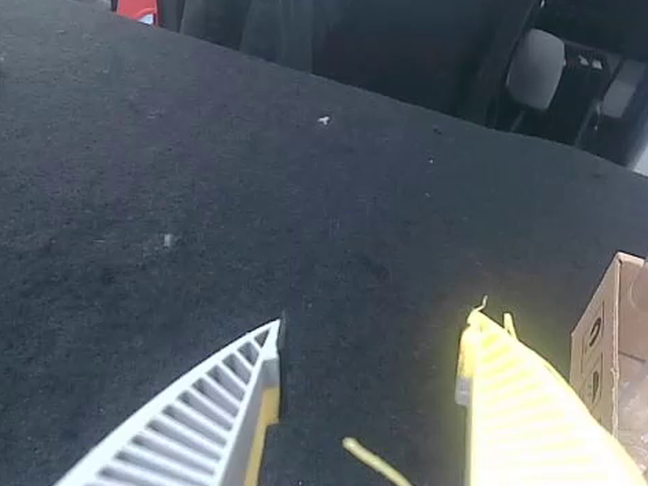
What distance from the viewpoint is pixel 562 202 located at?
1.254 feet

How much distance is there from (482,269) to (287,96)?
0.640 ft

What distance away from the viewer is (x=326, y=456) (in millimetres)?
240

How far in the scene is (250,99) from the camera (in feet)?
1.414

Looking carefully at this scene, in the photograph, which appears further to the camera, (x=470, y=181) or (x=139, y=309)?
(x=470, y=181)

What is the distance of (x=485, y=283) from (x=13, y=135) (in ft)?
0.910

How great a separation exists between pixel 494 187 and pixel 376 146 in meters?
0.080

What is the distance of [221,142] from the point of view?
0.387 m

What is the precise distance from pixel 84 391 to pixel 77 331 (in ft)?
0.103

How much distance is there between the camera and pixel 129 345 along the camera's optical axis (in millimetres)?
267

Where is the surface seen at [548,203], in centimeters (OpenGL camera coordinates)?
(13.8, 2.4, -37.9)

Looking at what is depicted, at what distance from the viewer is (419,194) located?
14.58 inches

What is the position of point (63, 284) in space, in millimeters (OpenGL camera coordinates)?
(-117, -19, -288)

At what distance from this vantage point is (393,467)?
23.9 cm

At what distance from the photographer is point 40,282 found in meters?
0.287

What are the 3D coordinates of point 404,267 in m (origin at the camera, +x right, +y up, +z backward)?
(0.042, -0.012, -0.322)

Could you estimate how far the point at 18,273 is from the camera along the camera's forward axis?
0.948 feet

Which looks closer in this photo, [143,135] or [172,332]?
[172,332]

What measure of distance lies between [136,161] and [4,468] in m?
0.187

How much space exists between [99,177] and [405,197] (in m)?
0.172

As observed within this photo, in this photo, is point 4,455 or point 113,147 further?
point 113,147
